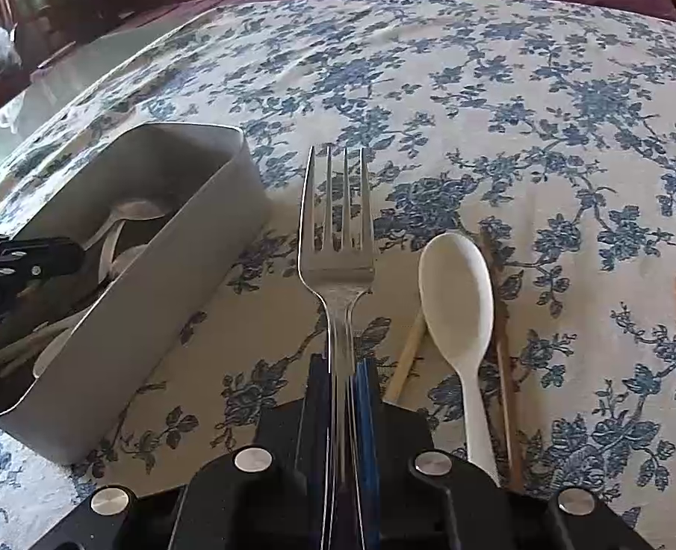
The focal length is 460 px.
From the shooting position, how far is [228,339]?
22.5 centimetres

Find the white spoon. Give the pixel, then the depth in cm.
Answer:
(457, 293), 20.5 cm

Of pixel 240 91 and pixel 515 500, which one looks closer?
pixel 515 500

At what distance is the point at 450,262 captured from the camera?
8.28 inches

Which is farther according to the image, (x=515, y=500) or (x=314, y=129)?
(x=314, y=129)

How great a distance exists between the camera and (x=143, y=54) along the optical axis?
0.62 m

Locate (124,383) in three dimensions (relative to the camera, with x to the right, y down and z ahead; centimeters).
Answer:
(-10.4, 5.4, 20.4)

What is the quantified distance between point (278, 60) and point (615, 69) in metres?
0.35

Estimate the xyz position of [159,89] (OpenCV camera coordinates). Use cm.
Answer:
(-21.5, -22.1, 49.2)

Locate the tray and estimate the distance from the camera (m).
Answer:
[211,233], 0.236 m

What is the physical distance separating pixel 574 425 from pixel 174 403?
0.584ft

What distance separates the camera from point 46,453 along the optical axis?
0.17m

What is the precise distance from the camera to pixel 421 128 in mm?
318

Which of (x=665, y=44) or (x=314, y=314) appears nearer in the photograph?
(x=314, y=314)

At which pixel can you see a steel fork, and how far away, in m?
(338, 233), 0.173 m

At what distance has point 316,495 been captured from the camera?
7.5cm

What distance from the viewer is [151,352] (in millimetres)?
217

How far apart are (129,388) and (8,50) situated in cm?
198.0

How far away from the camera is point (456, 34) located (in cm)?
43.4

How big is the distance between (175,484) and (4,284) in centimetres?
11.7
